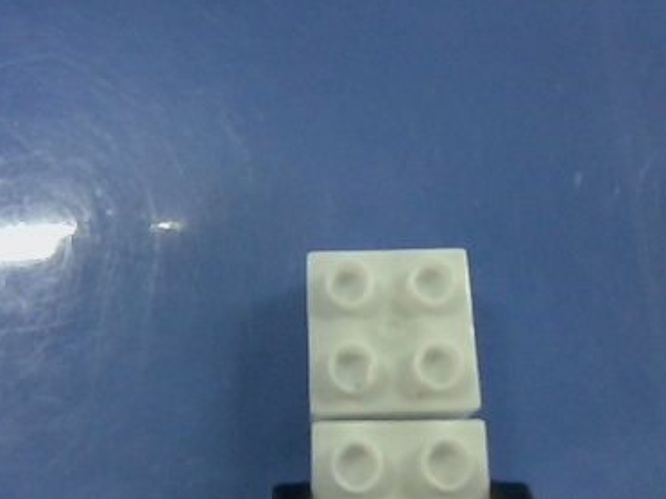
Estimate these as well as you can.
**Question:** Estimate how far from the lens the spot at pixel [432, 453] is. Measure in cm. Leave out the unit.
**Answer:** 15.0

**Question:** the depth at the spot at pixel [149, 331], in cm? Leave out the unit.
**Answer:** 17.9

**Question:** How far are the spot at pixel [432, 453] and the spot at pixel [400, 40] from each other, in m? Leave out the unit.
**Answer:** 0.104

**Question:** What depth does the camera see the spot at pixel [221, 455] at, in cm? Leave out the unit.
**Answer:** 17.0

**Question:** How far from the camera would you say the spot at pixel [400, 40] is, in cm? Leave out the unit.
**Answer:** 20.5

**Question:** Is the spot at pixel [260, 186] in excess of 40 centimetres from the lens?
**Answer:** no

